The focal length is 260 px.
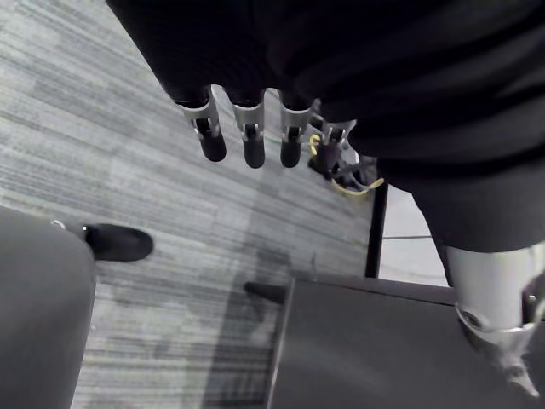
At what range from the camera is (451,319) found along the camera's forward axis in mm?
216

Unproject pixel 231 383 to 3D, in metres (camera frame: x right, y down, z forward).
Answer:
(-0.116, 0.398, 0.594)

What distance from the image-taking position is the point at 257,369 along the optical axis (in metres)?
0.634

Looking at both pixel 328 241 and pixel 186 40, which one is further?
pixel 328 241

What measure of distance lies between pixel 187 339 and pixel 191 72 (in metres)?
0.599

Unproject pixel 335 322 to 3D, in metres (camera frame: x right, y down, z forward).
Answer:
(0.069, 0.138, 0.320)

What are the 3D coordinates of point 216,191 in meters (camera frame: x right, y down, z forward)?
(-0.158, -0.053, 0.628)

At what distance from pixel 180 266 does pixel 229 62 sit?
0.559 m

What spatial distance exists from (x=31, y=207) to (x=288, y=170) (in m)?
0.565

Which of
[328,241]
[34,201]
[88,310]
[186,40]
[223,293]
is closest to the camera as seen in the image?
[186,40]

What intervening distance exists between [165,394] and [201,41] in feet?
2.143

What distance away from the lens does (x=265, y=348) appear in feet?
2.139

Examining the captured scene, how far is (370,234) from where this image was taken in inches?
35.74

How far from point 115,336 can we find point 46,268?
469 mm

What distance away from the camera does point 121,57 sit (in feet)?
1.809

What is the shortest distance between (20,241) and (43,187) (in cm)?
46.1

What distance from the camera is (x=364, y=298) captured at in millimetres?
295

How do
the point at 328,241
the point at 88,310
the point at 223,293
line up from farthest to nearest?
the point at 328,241 → the point at 223,293 → the point at 88,310

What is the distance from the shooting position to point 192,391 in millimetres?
547

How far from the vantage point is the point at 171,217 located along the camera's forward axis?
0.566 metres

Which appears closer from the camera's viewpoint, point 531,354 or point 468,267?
point 468,267

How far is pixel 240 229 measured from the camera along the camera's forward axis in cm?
64.9

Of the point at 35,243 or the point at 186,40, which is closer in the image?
the point at 186,40
